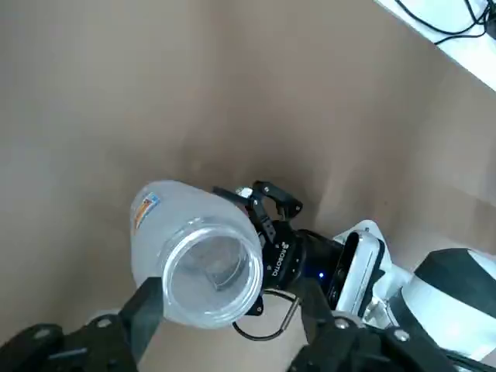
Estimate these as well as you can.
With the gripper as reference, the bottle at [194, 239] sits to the left.
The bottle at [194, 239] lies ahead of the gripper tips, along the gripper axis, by 0.015 m.
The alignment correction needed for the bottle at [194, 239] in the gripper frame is 0.023 m to the left and 0.021 m up.
